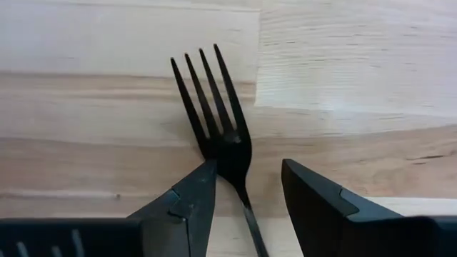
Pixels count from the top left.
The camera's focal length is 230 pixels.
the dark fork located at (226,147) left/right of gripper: Left.
